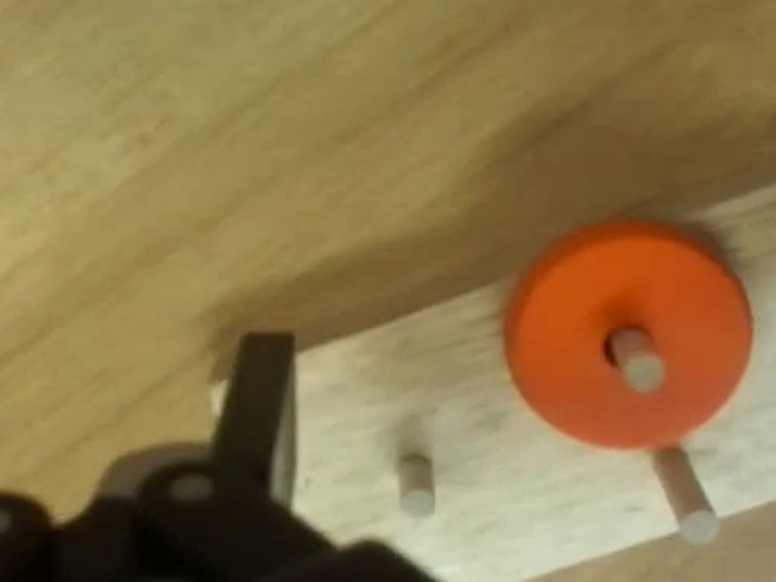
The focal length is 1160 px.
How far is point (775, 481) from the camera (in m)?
0.204
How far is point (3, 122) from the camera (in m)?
0.191
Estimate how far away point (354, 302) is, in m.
0.199
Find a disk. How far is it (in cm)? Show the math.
Position in the image: (560, 335)
Edges: (503, 335), (751, 335)
Size in pixels = 751 - 503 = 248 px
Physical size ~ 3.9 cm
Depth = focal length * physical size / size in pixels = 1160 * 3.9 / 248 = 18.2 cm
